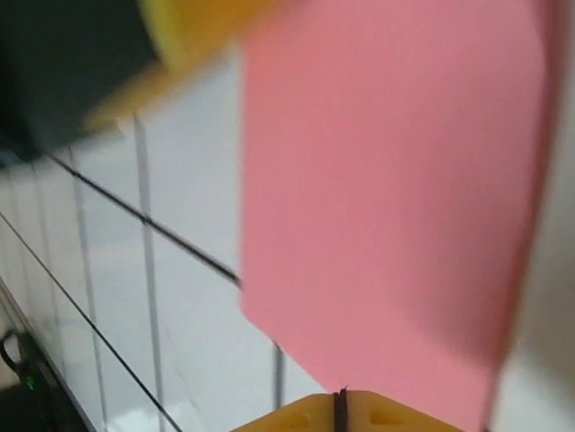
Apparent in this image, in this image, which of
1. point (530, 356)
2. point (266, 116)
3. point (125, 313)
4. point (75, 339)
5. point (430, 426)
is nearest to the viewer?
point (430, 426)

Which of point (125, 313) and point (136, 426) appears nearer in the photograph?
point (125, 313)

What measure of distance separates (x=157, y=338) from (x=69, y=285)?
149 mm

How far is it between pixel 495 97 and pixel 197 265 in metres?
0.138

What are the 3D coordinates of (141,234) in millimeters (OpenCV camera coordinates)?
(-66, 9, 245)

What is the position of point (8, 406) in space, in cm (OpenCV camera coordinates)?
(-23.7, 16.2, 45.9)

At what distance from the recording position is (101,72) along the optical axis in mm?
112

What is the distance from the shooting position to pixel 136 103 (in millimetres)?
120

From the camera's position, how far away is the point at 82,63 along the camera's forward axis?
11.2 centimetres

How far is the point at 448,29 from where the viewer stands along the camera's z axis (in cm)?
9.7

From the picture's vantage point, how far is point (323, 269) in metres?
0.140

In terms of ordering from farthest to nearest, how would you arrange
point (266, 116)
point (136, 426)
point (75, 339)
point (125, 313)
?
point (75, 339)
point (136, 426)
point (125, 313)
point (266, 116)

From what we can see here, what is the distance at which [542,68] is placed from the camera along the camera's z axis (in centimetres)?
8.3

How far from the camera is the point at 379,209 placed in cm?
12.0

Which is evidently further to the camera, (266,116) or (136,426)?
(136,426)

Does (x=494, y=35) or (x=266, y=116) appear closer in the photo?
(x=494, y=35)

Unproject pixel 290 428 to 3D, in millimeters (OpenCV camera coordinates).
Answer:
(0, 31, 76)

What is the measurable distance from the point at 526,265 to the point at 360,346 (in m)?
0.054

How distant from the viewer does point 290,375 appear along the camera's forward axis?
16.4 cm

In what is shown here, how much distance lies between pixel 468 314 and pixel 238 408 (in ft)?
0.396

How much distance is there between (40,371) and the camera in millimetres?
503

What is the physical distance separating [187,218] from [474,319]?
0.413 ft

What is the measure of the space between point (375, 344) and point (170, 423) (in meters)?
0.169
